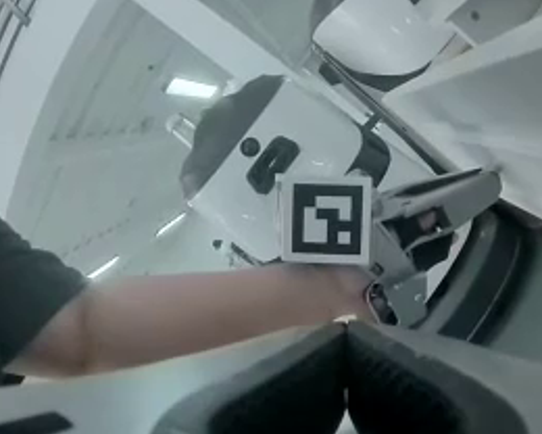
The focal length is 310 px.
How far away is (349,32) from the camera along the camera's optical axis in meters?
0.769

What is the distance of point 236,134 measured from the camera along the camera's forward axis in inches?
33.57

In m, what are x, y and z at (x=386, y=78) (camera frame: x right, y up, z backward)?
(0.323, 0.399, -0.803)

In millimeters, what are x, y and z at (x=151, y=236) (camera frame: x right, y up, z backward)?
(-2196, -384, -5869)

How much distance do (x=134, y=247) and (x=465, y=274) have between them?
5727mm

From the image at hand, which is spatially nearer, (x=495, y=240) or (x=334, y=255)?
(x=334, y=255)

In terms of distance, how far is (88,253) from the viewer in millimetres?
4474

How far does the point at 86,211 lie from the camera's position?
379.5 centimetres

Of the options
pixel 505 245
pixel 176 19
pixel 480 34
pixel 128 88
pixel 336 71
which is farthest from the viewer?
pixel 128 88

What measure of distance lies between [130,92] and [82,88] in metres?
0.622

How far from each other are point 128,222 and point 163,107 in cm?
220.7

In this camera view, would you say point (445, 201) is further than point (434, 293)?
No

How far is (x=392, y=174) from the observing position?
0.831 m

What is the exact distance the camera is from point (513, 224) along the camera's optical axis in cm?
79.4

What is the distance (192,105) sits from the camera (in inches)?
155.22

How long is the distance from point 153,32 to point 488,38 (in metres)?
2.912

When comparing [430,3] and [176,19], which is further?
[176,19]

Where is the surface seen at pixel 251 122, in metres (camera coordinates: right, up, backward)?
(-0.060, 0.257, -0.846)

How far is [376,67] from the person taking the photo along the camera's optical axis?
2.636 ft

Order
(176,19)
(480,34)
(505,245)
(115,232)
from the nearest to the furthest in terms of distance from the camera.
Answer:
(480,34) → (505,245) → (176,19) → (115,232)

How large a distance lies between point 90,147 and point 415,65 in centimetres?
299.0

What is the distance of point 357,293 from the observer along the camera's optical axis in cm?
25.5

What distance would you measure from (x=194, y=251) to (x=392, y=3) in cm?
554.9
